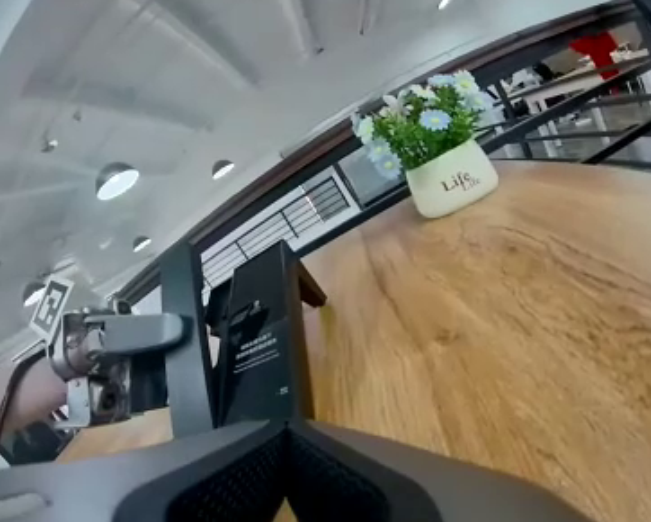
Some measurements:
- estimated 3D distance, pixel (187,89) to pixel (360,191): 149.4 in
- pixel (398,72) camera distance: 219.5 in
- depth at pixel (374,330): 9.4 in
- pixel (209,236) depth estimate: 30.3 in
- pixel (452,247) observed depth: 11.6 in
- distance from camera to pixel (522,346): 5.5 in
